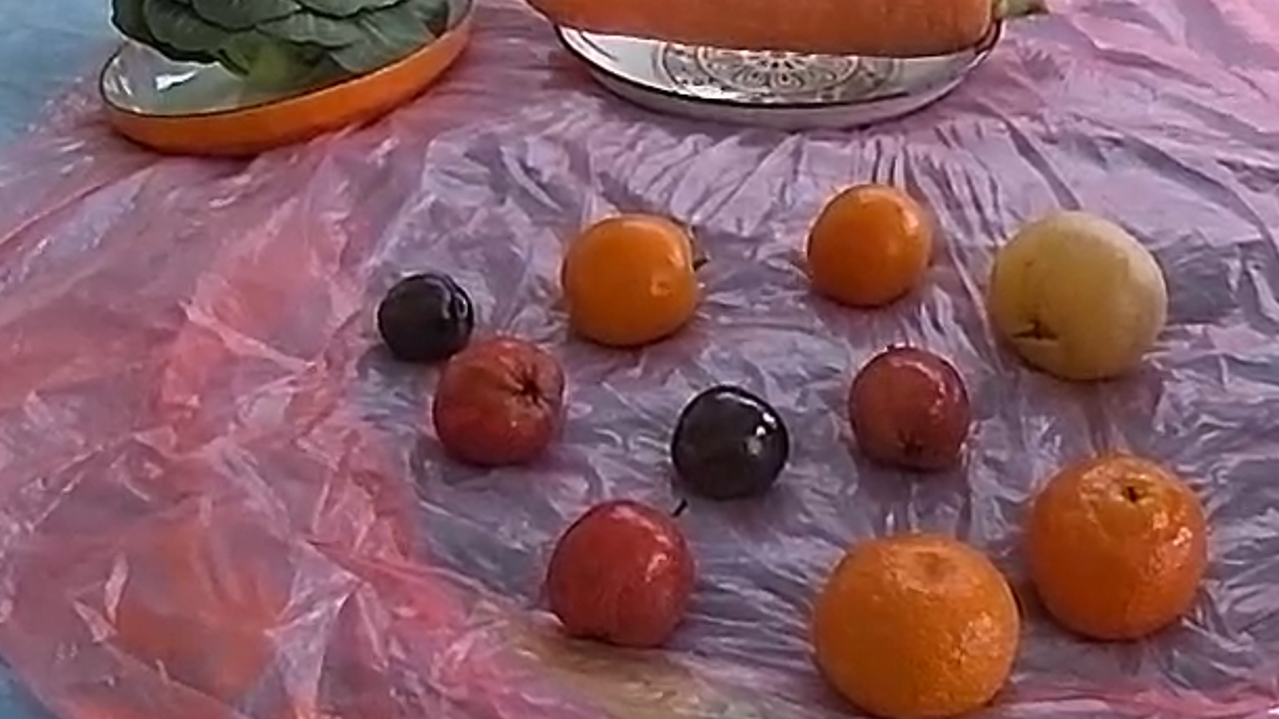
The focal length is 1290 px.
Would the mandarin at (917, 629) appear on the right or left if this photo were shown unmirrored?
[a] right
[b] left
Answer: a
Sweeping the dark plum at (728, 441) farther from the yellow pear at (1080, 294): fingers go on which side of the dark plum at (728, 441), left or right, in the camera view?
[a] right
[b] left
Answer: a
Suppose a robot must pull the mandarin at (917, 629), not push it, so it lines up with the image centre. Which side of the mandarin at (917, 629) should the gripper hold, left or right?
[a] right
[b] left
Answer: b
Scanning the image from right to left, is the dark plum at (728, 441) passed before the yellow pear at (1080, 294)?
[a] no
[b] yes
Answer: a
